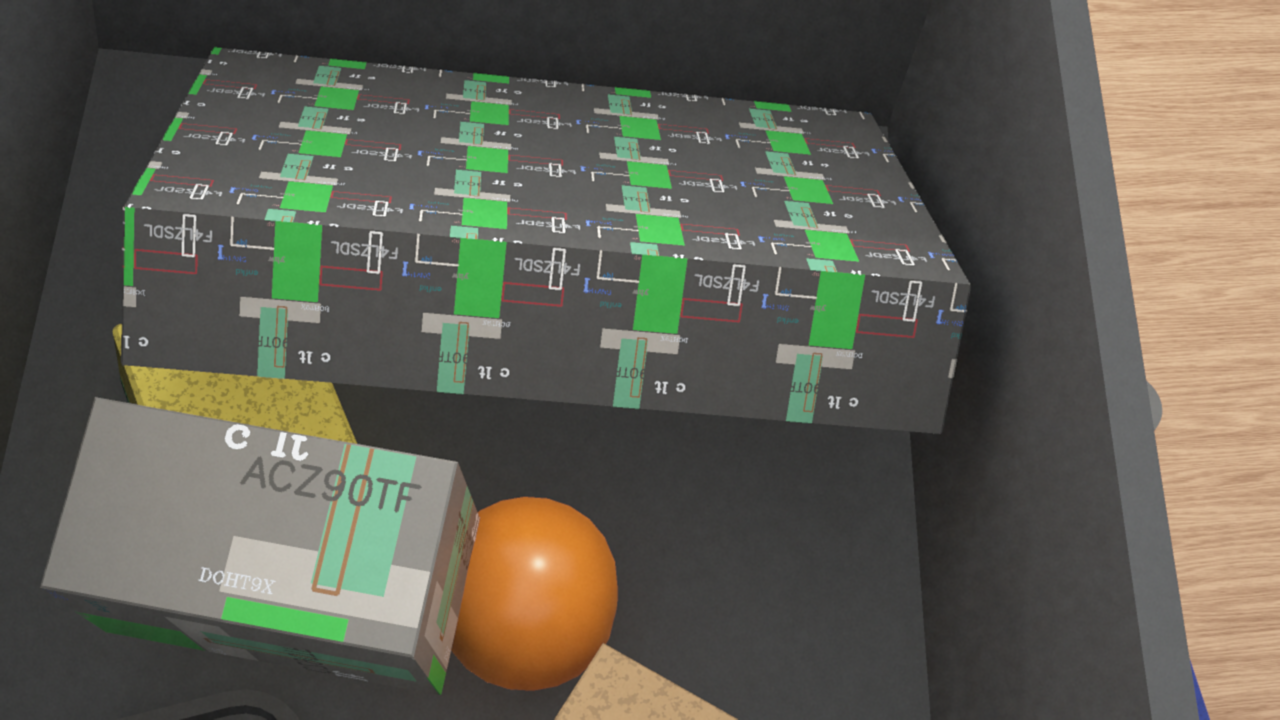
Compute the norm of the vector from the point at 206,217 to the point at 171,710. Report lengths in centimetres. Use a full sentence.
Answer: A string stretched from the point at 206,217 to the point at 171,710 would measure 18.9 centimetres.
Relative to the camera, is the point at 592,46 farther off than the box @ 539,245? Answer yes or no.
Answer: yes
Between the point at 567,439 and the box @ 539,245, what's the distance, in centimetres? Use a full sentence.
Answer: The Euclidean distance from the point at 567,439 to the box @ 539,245 measures 16.6 centimetres.
